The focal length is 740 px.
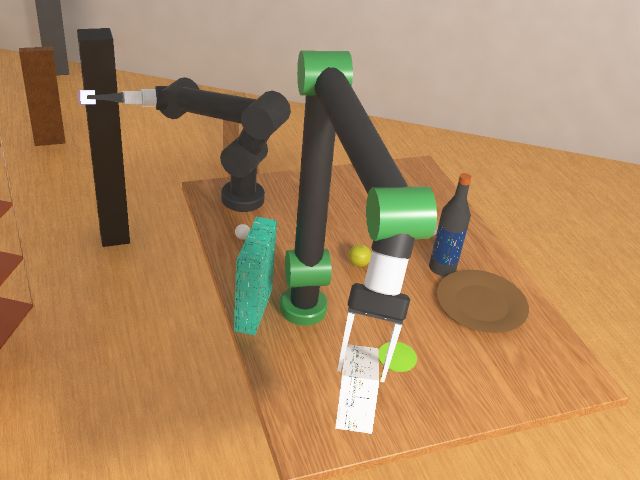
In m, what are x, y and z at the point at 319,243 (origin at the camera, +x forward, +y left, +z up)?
(1.704, 0.001, -0.008)

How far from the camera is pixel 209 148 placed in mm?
4180

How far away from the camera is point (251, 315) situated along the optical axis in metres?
1.74

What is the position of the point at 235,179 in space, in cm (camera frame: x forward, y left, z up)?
(212.7, 24.3, 17.4)

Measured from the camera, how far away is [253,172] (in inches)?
83.58

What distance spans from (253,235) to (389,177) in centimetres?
54.2

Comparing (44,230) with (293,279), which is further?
(44,230)

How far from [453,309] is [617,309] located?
183.5 cm

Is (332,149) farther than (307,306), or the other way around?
(307,306)

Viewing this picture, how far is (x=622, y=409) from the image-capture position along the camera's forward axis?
2.94 m

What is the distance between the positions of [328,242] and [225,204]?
0.33 metres

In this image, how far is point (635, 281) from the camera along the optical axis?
3.59 metres

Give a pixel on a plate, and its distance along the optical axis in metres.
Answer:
(483, 301), 1.945 metres

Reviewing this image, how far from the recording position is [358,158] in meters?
1.31

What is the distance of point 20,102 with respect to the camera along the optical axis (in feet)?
14.39

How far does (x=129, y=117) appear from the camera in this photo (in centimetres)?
436.8

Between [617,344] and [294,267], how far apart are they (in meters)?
2.06

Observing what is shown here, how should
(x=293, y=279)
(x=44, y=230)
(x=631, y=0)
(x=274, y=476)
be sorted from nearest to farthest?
(x=293, y=279) < (x=274, y=476) < (x=44, y=230) < (x=631, y=0)
